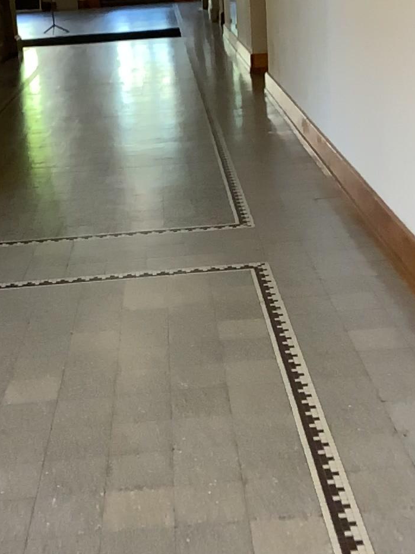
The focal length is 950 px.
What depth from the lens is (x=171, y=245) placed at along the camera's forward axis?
4.83 m

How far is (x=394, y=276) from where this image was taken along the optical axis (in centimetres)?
430

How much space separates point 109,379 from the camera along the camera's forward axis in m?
3.45

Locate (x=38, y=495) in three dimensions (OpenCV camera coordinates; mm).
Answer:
(-488, 626, 2766)

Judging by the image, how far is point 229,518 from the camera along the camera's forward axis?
2613 millimetres

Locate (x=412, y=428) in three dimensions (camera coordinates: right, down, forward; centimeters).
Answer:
(63, 47, 299)

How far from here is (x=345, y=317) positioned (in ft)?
12.7

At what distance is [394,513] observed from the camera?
258 cm

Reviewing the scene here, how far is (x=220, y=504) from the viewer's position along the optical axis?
8.77 ft

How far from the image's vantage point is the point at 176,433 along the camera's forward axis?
306cm

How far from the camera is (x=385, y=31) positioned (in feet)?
13.6

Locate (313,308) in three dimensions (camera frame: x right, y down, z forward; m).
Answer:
(0.45, 0.13, 3.99)
